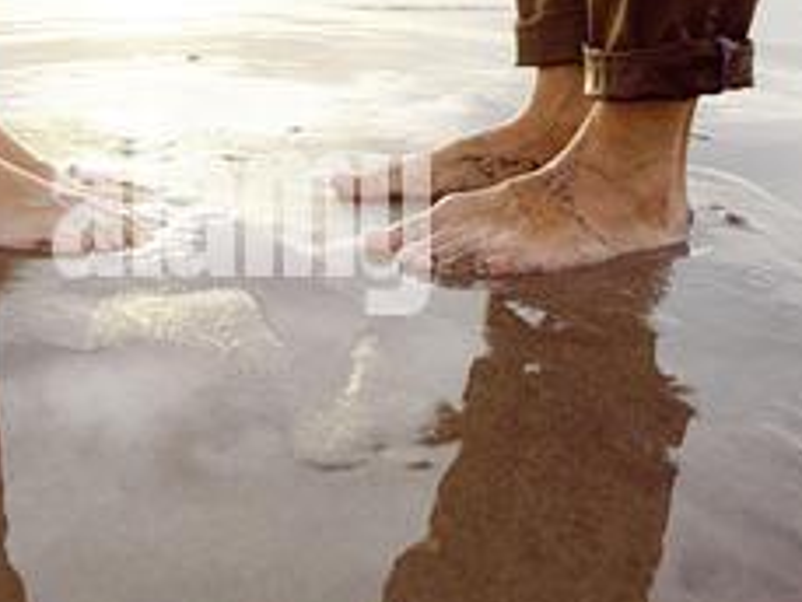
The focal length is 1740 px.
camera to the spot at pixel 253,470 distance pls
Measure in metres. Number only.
1.13
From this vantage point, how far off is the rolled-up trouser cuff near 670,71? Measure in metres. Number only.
1.50
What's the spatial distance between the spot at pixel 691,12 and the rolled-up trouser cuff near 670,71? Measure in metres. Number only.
0.05
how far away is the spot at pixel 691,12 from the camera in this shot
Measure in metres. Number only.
1.49
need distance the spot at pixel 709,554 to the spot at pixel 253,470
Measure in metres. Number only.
0.29
